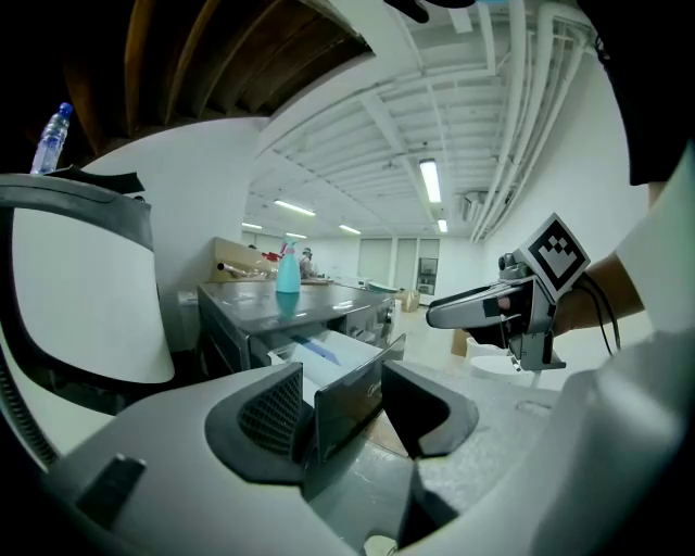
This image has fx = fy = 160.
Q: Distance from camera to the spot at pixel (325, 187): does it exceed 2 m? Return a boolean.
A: True
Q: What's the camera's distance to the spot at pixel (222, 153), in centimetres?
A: About 109.7 cm
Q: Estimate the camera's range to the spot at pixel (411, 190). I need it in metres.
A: About 2.876 m
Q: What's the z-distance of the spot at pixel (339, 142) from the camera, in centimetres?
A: About 188.7 cm
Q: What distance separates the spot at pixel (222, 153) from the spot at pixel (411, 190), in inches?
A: About 121.0 in
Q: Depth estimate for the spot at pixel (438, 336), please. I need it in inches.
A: About 116.3 in
